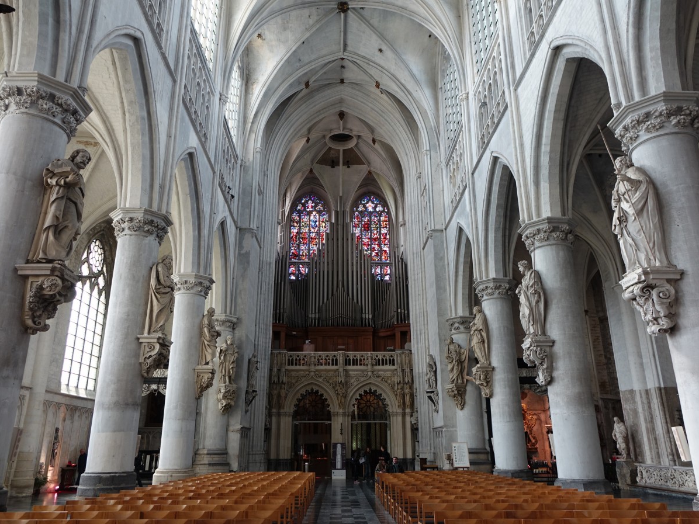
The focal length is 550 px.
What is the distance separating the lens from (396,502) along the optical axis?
1013cm

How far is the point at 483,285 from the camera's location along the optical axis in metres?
16.6

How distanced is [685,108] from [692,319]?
9.96 ft

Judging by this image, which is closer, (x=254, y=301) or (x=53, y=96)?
(x=53, y=96)

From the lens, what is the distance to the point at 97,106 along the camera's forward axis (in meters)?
12.8

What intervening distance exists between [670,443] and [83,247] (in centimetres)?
2111

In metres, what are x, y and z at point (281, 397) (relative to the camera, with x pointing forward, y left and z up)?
(27.79, 3.39, -6.81)

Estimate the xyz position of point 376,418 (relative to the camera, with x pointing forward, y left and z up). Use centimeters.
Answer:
(3042, -149, -860)

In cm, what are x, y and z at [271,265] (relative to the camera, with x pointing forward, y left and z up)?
(2770, 390, -18)

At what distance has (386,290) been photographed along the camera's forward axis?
115ft

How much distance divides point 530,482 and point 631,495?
619 centimetres

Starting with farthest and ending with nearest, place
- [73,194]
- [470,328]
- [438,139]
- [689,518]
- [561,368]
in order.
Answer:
[438,139] > [470,328] > [561,368] > [73,194] > [689,518]

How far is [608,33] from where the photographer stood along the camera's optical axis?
9.07m

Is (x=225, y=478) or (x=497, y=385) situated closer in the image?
(x=225, y=478)

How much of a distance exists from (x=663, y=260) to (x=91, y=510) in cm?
748

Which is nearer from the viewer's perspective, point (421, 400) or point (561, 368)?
point (561, 368)

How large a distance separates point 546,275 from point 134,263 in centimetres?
868

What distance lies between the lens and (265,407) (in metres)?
25.7

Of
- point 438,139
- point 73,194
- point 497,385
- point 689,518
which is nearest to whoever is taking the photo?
point 689,518

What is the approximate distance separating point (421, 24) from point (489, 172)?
976 cm

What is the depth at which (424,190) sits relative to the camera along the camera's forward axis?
25.3 meters

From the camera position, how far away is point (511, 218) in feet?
58.5

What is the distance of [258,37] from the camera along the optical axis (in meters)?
23.7
